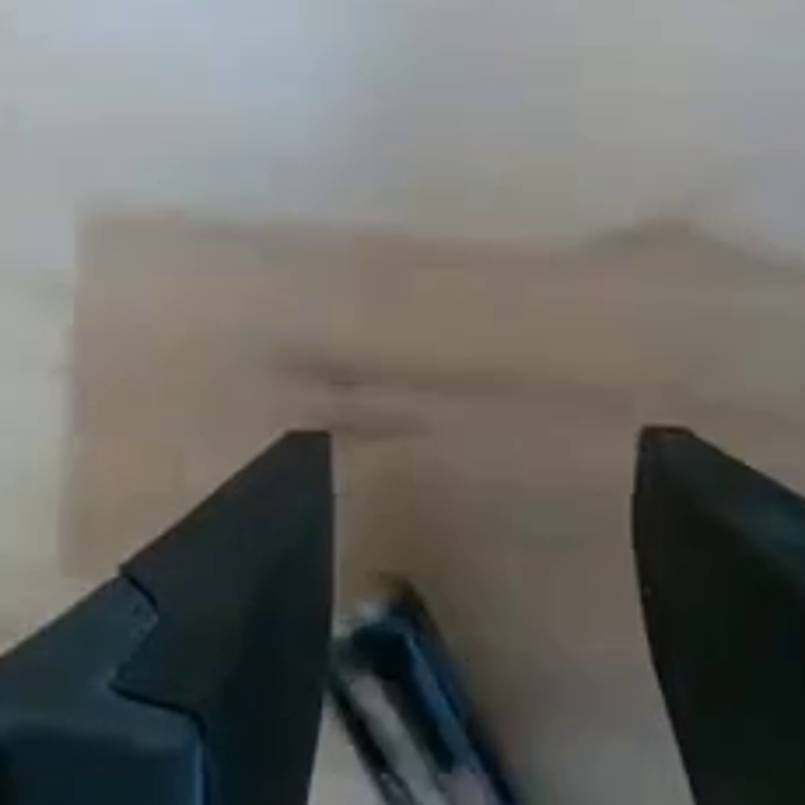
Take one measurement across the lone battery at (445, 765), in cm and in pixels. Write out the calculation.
True size ≈ 1.3 cm
Edge pixels: (382, 798), (488, 744)
Apparent size = √((488 - 382)² + (798 - 744)²) = 119 px
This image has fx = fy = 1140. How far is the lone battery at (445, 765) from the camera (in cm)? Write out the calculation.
Depth = focal length × true size / apparent size = 1140 × 1.3 / 119 = 12.5 cm
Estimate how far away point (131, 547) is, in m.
0.128
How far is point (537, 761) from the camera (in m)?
0.126
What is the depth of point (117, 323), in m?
0.126
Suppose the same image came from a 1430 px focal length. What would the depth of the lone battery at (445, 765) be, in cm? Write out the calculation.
Depth = focal length × true size / apparent size = 1430 × 1.3 / 119 = 15.6 cm
